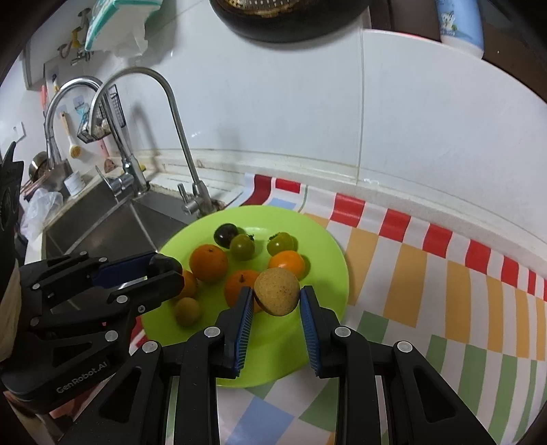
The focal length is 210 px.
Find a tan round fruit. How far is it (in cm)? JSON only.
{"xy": [277, 296], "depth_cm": 11.1}
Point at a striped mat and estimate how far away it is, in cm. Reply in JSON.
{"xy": [444, 291], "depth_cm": 17.4}
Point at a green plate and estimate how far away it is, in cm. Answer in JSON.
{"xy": [328, 259], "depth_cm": 20.7}
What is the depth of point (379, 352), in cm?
6.5
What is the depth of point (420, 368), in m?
0.05
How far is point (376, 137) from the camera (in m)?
0.21
